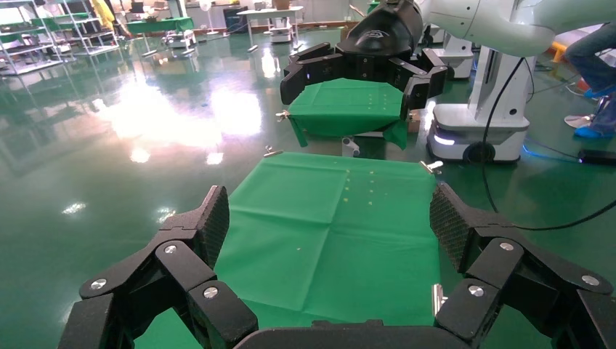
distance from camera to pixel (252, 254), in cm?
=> roughly 72.5 cm
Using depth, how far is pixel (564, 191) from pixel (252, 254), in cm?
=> roughly 166.3 cm
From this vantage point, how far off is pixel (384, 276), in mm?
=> roughly 676 mm
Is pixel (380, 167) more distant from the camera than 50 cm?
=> yep
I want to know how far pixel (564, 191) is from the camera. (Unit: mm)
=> roughly 1583 mm
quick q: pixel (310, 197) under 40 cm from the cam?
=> nope
